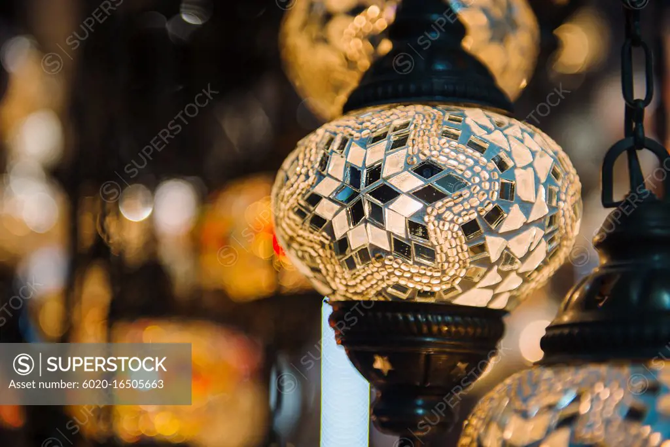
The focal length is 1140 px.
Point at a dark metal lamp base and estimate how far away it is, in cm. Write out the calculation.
Pixel: (417, 358)
Opposite edges: (337, 342), (482, 370)
Span in the image = √((482 − 337)² + (370 − 342)²) = 148 px
Actual span ≈ 6.4 cm
Distance = focal length × actual span ÷ span in the image = 1140 × 6.4 ÷ 148 = 49.3 cm
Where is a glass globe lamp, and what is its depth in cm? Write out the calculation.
Pixel: (428, 206)
Opposite edges: (275, 203), (578, 209)
Span in the image = √((578 − 275)² + (209 − 203)²) = 303 px
Actual span ≈ 12.5 cm
Distance = focal length × actual span ÷ span in the image = 1140 × 12.5 ÷ 303 = 47.0 cm
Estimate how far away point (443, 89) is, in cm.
50.8
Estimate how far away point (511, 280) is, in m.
0.482
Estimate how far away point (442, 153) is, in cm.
46.1
